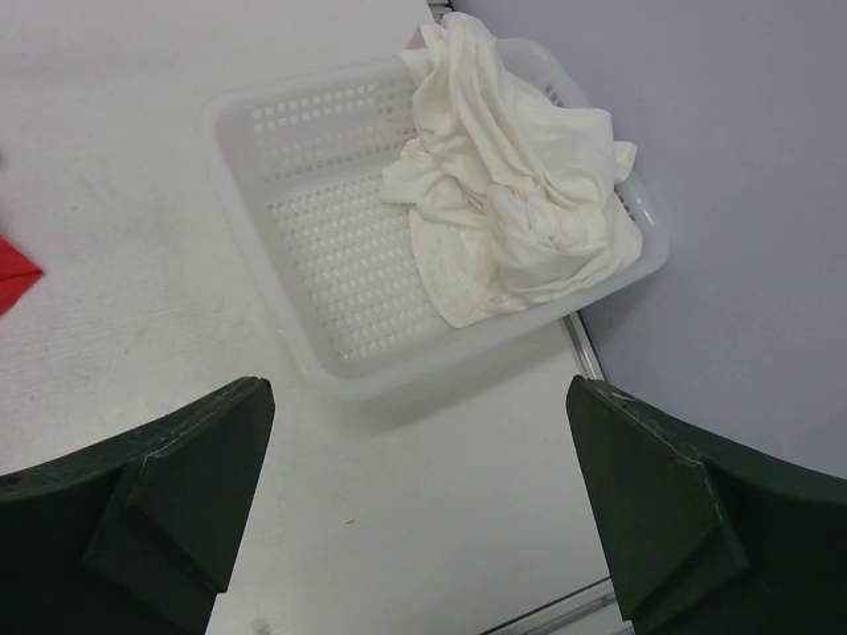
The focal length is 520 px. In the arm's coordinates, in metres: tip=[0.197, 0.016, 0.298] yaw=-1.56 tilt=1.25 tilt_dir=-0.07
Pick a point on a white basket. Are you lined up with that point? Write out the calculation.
White basket: pixel (301, 146)
Going straight down, the gripper lands at: (327, 469)
Offset right in the picture ≈ -0.045 m
Offset up in the picture ≈ 0.277 m
Picture right, in the arm's axes = (cos(yaw), sin(yaw)) = (cos(-1.56), sin(-1.56)) = (0.011, -1.000)
Picture up, in the arm's axes = (-sin(yaw), cos(yaw)) = (1.000, 0.011)
Move = offset right × picture right + offset up × picture up = -0.045 × (0.011, -1.000) + 0.277 × (1.000, 0.011) = (0.277, 0.048) m
New position = tip + move = (0.197, 0.016) + (0.277, 0.048) = (0.474, 0.064) m
Distance to move = √(0.277² + 0.048²) = 0.281 m
Lined up (within 0.02 m)? 0.281 ≥ 0.02, so no
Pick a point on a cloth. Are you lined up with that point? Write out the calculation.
Cloth: pixel (507, 175)
Going straight down, the gripper lands at: (327, 469)
Offset right in the picture ≈ 0.130 m
Offset up in the picture ≈ 0.237 m
Picture right, in the arm's axes = (cos(yaw), sin(yaw)) = (cos(-1.56), sin(-1.56)) = (0.011, -1.000)
Picture up, in the arm's axes = (-sin(yaw), cos(yaw)) = (1.000, 0.011)
Move = offset right × picture right + offset up × picture up = 0.130 × (0.011, -1.000) + 0.237 × (1.000, 0.011) = (0.238, -0.127) m
New position = tip + move = (0.197, 0.016) + (0.238, -0.127) = (0.435, -0.111) m
Distance to move = √(0.238² + (-0.127)²) = 0.270 m
Lined up (within 0.02 m)? 0.270 ≥ 0.02, so no
